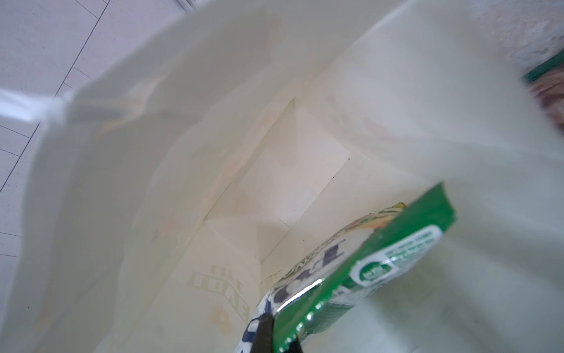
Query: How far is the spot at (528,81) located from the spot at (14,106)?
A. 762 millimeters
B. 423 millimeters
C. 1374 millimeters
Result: A.
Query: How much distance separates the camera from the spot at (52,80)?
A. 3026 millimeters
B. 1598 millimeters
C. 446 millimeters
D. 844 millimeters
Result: C.
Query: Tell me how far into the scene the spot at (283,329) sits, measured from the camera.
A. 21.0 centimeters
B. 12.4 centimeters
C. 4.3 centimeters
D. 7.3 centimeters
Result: D.
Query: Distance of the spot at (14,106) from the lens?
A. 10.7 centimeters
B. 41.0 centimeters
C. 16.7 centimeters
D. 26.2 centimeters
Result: B.
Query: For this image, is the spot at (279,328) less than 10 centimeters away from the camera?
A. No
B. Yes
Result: B.
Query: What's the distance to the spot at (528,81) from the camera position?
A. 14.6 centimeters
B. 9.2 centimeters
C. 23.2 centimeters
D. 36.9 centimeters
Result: C.
